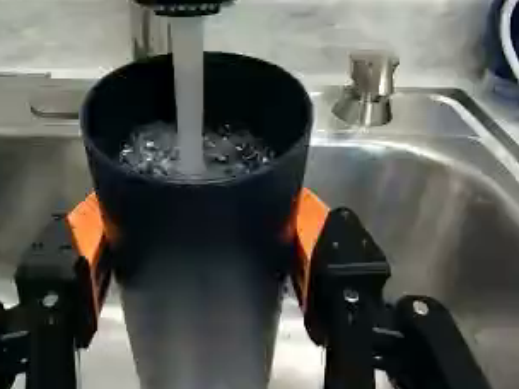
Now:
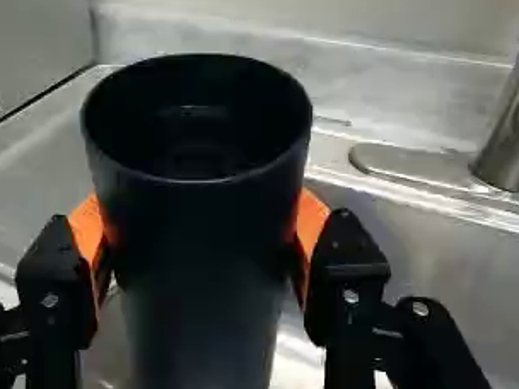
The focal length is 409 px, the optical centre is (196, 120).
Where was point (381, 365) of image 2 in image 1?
on the gripper
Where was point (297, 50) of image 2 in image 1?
out of view
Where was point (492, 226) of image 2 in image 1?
hidden
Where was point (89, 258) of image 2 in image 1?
on the gripper
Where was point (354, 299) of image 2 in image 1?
on the gripper
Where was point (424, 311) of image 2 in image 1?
on the gripper
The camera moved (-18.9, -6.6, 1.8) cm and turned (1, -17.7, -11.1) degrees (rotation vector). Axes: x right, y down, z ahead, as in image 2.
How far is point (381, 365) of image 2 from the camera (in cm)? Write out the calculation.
Same point in image 1: it moves with the camera, so can't triangulate
Depth: about 11.2 cm
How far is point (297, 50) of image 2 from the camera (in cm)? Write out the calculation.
Same point in image 1: out of view, so can't triangulate
Depth: about 48.4 cm
